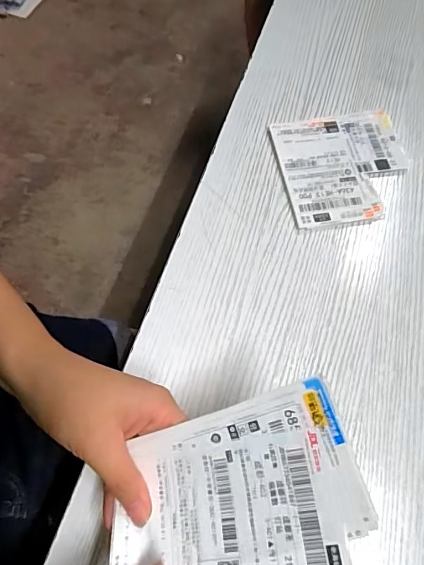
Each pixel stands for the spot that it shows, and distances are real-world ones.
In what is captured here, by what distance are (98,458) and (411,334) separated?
264 millimetres

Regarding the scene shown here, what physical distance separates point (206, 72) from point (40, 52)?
0.594m

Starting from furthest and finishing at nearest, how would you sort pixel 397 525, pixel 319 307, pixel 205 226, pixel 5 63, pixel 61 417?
pixel 5 63 > pixel 205 226 > pixel 319 307 > pixel 397 525 > pixel 61 417

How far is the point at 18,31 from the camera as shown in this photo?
5.128 feet

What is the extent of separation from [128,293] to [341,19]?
2.487 ft

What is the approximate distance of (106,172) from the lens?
125.5 cm

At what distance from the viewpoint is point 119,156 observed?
1276 mm

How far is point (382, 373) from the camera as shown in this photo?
33.5cm

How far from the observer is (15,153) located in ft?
4.196

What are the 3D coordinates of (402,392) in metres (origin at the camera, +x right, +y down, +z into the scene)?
(0.152, 0.088, 0.329)

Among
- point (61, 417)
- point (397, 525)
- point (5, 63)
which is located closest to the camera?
point (61, 417)

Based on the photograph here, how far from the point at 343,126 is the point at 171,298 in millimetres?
264

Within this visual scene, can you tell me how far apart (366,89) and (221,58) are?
1.199m

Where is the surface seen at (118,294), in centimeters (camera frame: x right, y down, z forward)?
(-24.0, 3.3, 109.5)

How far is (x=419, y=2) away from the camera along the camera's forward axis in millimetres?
563

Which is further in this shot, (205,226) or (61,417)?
(205,226)

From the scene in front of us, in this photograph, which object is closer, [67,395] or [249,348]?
[67,395]

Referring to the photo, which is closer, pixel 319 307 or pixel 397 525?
pixel 397 525

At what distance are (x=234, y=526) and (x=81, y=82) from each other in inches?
59.49

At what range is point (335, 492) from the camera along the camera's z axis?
213 millimetres

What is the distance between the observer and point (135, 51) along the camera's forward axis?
152.5 centimetres

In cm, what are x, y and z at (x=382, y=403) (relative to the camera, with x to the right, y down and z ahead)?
(13.4, 9.5, 32.5)

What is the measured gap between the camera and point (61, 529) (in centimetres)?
28.8
